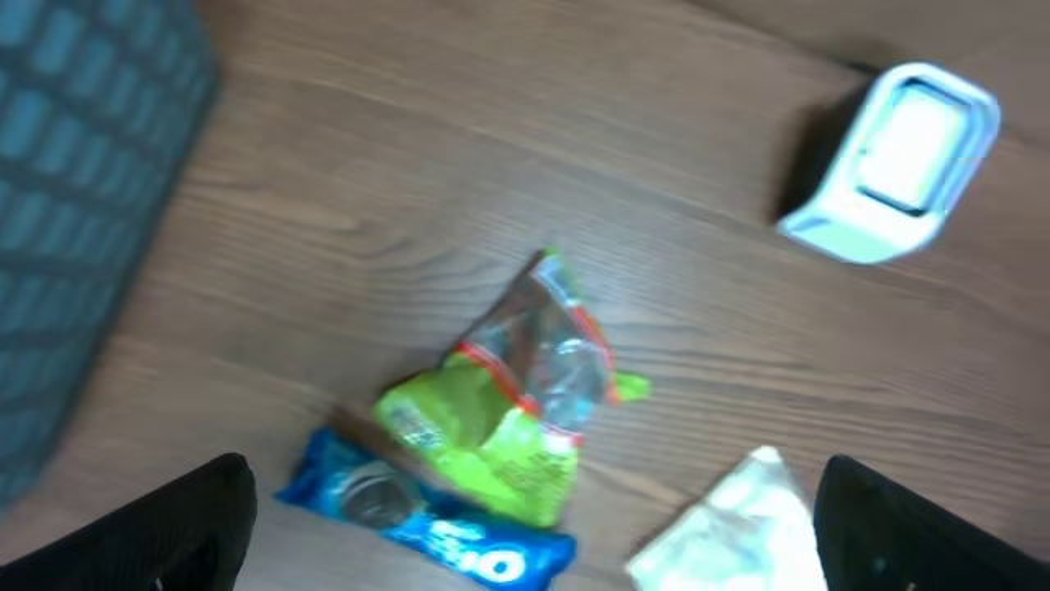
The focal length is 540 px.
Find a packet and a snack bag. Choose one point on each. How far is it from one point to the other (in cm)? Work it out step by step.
Packet: pixel (348, 485), depth ≈ 33.2 cm
Snack bag: pixel (489, 412), depth ≈ 34.9 cm
Offset across the image ≈ 9.7 cm
Depth offset = 34.9 - 33.2 = 1.7 cm
Distance = sqrt(offset across the image^2 + depth offset^2) = sqrt(9.7^2 + 1.7^2) = 9.8 cm
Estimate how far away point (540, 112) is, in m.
0.407
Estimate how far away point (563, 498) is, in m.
0.390
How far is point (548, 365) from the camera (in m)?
0.348
